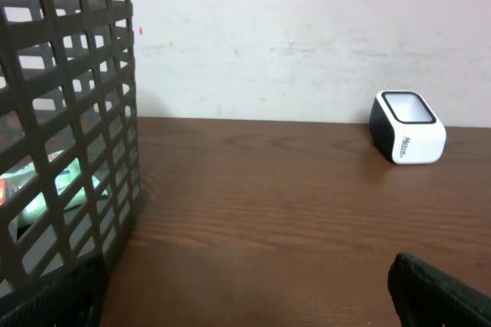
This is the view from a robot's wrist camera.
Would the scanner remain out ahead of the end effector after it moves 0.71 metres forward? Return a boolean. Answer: False
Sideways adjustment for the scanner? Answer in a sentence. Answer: I'd say 0.248 metres right.
